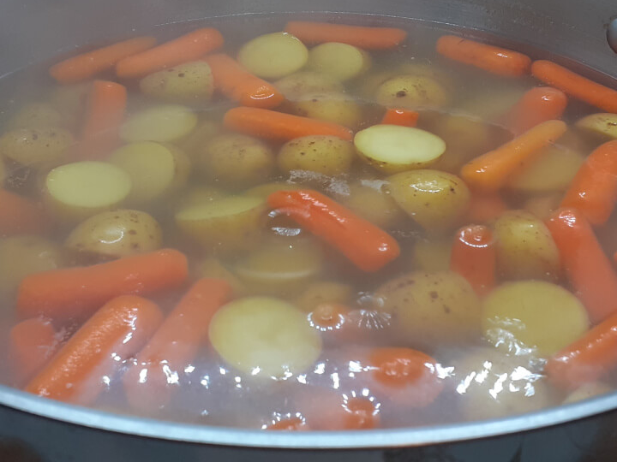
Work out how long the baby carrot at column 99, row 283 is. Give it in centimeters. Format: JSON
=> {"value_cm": 5.7}
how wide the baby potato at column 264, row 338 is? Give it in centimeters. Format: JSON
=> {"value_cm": 3.6}
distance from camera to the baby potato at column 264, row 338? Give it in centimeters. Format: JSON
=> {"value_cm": 32.3}
